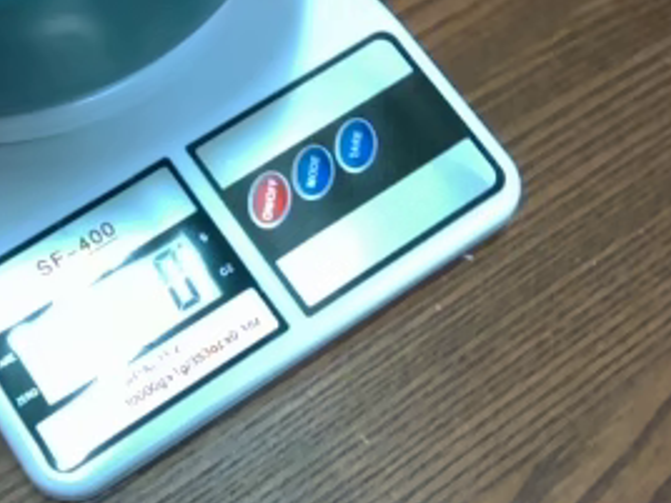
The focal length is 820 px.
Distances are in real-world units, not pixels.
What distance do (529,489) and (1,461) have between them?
133mm

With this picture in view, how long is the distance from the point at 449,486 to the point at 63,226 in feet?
0.386

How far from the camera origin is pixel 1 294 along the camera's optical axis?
0.193m

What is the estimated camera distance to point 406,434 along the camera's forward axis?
0.703ft

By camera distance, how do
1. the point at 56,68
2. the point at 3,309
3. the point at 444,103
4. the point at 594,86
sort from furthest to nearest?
the point at 594,86 → the point at 444,103 → the point at 3,309 → the point at 56,68

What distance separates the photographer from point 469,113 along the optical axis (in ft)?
0.779

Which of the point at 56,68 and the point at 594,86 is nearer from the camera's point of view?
the point at 56,68

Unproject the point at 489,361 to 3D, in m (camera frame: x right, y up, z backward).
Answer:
(0.039, -0.029, -0.226)

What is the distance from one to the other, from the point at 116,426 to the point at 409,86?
0.122m

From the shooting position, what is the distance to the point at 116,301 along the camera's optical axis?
0.650ft

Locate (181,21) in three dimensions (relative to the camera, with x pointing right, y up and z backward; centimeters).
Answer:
(-3.3, 5.0, -17.7)

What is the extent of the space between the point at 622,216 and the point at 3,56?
0.581 feet

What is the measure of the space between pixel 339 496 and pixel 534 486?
0.049 meters

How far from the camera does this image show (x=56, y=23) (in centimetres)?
14.2

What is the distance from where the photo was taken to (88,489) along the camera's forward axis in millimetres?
182

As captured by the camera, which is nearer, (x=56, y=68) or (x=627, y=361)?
(x=56, y=68)

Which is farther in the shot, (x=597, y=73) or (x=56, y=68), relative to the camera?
(x=597, y=73)

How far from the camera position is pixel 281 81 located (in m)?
0.229

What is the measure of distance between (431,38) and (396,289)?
0.093 meters

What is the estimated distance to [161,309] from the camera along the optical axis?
20.0 centimetres

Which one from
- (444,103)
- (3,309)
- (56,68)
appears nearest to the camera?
(56,68)

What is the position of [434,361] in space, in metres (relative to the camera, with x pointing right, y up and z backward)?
(0.025, -0.029, -0.224)

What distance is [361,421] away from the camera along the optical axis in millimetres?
214
